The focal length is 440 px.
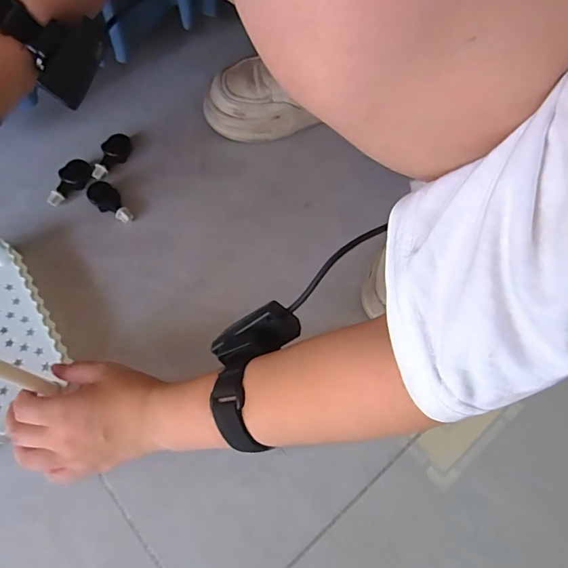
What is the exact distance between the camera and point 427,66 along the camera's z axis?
0.406 feet

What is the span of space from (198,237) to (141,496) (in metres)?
0.269

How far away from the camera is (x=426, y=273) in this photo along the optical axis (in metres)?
0.188

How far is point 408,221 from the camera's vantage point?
195mm

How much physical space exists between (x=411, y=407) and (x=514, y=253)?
0.315 feet

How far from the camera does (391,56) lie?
4.76 inches

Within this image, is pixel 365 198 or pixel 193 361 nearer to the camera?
pixel 193 361

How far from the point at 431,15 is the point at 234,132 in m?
0.456

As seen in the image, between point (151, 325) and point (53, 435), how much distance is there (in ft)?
0.492

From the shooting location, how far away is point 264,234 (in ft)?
1.678

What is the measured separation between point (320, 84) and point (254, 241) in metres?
0.376

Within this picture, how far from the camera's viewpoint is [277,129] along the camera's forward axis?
21.42 inches

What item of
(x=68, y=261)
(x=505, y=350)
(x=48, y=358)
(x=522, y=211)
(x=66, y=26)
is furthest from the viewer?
(x=68, y=261)

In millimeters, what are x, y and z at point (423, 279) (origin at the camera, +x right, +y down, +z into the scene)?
(60, -2, 190)

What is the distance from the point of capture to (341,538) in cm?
39.1

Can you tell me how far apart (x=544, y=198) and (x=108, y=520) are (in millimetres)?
420

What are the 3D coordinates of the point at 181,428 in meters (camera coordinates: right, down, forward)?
(-0.075, 0.106, 0.324)

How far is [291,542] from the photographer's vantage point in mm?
390

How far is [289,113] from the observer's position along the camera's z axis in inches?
21.16

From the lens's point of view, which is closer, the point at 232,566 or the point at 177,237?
the point at 232,566

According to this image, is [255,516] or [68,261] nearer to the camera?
[255,516]

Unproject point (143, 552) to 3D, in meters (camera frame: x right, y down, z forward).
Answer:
(-0.122, 0.233, 0.383)

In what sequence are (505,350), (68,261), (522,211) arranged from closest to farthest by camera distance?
(522,211)
(505,350)
(68,261)
